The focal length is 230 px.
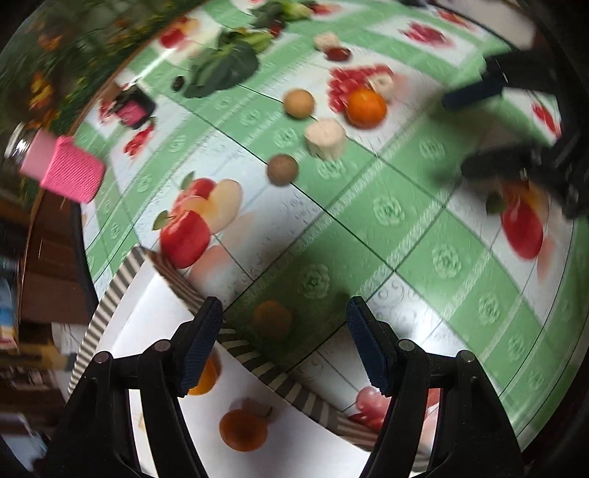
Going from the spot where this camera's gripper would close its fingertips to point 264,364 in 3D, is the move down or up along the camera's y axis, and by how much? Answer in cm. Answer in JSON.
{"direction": "down", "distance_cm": 3.9}

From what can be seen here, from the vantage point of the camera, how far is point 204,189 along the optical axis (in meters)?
0.183

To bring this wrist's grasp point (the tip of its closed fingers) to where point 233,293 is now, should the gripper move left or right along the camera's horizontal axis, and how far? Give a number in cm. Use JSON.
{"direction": "left", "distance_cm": 3.5}

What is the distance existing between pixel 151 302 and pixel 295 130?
187mm

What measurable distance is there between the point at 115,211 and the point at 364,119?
0.284 meters

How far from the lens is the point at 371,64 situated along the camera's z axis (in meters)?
0.170

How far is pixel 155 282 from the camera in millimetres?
167

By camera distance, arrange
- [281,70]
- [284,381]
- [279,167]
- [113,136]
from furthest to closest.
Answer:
[113,136] > [281,70] > [279,167] > [284,381]

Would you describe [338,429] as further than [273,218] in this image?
No

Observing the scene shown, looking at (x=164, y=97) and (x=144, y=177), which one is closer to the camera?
(x=144, y=177)

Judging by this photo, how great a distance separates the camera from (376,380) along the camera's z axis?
6.8 centimetres

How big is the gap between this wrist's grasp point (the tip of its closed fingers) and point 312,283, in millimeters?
22

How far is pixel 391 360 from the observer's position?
0.213ft

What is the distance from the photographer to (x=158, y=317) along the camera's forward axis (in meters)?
0.158

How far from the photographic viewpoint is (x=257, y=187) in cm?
16.8

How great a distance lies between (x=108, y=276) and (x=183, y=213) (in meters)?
0.131

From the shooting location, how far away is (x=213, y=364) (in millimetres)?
127

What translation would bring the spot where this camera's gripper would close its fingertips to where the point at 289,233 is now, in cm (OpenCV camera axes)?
(0.4, -4.0, 2.1)

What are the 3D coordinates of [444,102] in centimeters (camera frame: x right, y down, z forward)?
(11.6, -10.0, 11.0)

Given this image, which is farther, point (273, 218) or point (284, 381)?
point (273, 218)

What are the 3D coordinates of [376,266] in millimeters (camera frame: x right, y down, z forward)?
(57, 15, 130)

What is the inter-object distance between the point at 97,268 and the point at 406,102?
14.77 inches

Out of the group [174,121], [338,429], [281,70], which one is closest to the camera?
[338,429]

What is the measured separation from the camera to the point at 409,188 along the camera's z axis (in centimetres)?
13.5

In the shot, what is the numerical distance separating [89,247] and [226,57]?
30.4cm

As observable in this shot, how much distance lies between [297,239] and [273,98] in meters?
0.146

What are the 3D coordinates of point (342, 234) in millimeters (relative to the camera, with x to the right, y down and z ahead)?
(37, -5, 142)
